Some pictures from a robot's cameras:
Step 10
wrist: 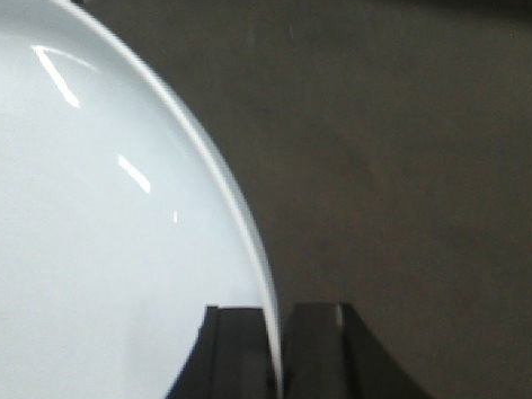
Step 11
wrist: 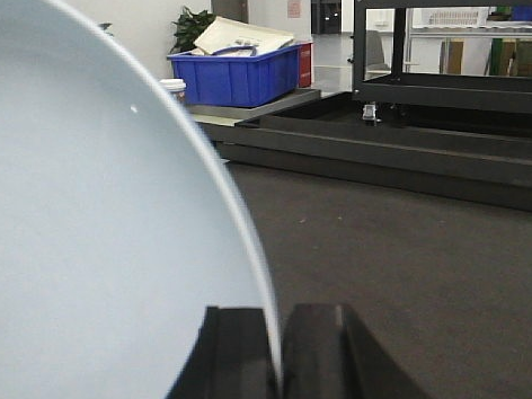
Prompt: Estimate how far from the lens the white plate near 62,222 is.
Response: 15.1 cm

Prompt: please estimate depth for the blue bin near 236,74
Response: 171.6 cm

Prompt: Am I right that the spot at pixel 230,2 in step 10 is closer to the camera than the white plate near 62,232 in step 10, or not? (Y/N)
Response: N

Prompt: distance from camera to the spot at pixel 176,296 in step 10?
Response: 14.6 cm

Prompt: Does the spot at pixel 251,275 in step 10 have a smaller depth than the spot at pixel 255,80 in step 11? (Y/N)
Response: Y

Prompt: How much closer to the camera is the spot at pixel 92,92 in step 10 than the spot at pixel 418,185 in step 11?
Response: 85.0 cm

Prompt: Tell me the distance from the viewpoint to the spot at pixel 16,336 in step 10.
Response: 16.3 cm

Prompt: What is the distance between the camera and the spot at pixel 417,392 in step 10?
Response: 8.6 cm

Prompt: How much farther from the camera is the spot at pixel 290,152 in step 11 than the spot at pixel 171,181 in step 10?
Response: 99.2 cm

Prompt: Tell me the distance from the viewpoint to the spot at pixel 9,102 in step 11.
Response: 15.3 cm

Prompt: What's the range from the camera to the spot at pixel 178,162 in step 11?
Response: 13.7 cm

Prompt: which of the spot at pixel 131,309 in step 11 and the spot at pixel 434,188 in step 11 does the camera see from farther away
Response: the spot at pixel 434,188 in step 11

